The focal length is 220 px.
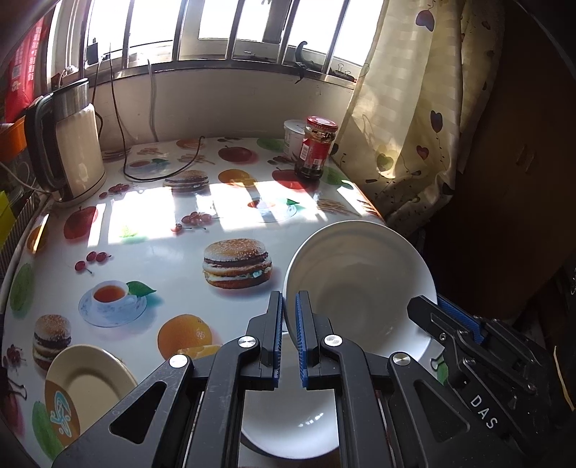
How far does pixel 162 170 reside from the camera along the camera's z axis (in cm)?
40.2

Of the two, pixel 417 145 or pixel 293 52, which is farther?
pixel 417 145

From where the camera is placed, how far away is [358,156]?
0.58 metres

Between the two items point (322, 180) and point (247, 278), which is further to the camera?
point (322, 180)

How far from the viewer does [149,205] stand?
1.082 ft

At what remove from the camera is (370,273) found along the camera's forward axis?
0.542ft

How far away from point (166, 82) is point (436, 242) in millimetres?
1122

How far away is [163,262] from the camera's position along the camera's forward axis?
267 mm

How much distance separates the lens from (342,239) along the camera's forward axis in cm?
15.8

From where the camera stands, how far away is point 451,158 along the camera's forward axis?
0.43 m

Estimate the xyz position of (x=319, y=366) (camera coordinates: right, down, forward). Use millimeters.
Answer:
(12, 44, 69)

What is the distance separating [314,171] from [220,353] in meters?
0.44

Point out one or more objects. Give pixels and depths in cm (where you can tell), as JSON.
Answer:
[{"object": "cream plate", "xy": [86, 389]}, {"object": "white bowl", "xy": [360, 288], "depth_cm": 16.5}]

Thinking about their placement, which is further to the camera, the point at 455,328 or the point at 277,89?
the point at 277,89

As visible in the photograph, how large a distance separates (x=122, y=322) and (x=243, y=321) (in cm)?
15.2

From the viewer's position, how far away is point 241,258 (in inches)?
11.90

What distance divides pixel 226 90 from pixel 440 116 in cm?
57.3

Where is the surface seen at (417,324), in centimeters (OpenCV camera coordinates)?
(8.9, 5.6, 12.3)
